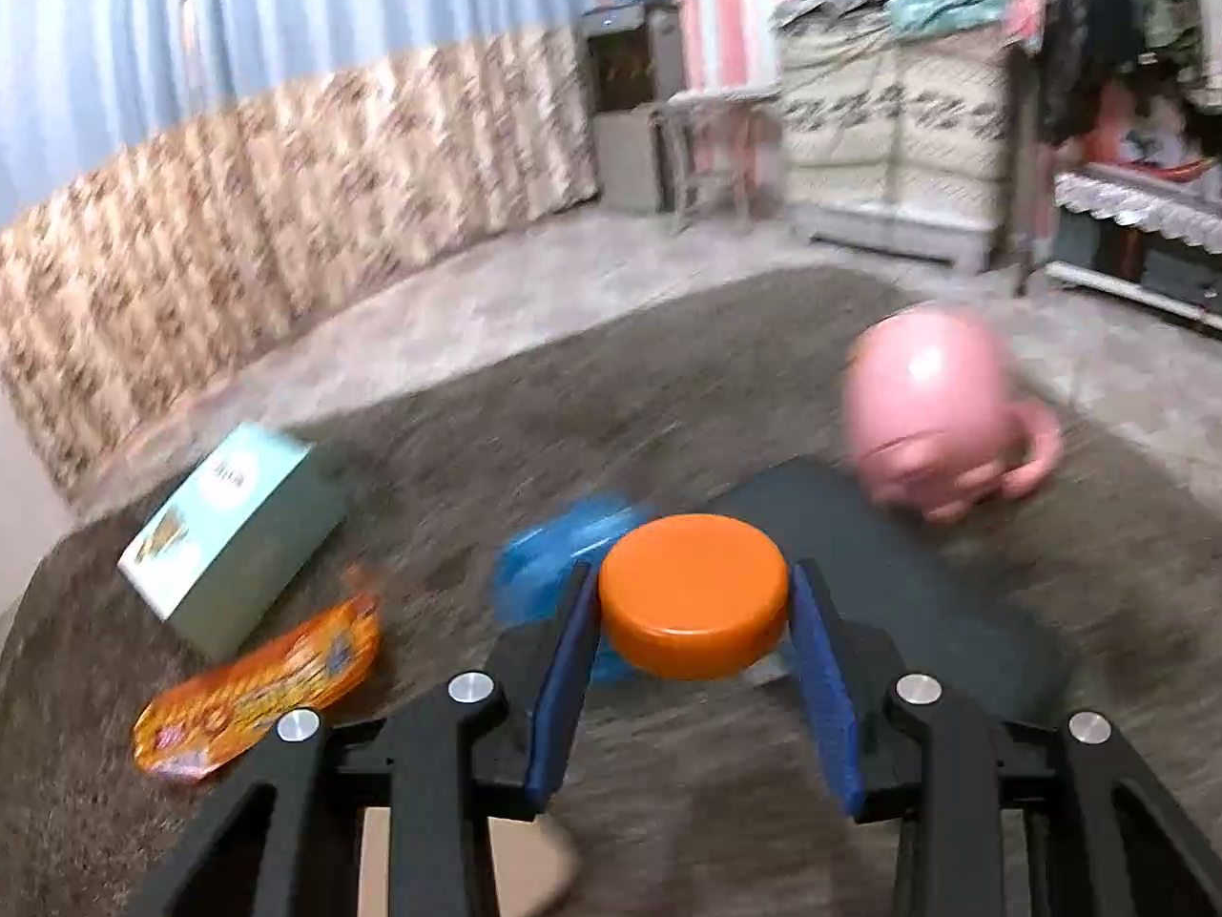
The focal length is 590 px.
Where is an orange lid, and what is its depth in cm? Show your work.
Pixel: (694, 591)
Endpoints: (600, 596), (786, 596)
Size in the image = 786 - 600 = 186 px
Actual size ≈ 3.6 cm
Depth = focal length · actual size / size in the image = 590 · 3.6 / 186 = 11.4 cm
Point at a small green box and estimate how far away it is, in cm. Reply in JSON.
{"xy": [234, 534], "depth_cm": 20.0}
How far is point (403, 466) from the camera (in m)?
0.291
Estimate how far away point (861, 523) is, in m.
0.225
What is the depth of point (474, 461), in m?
0.292
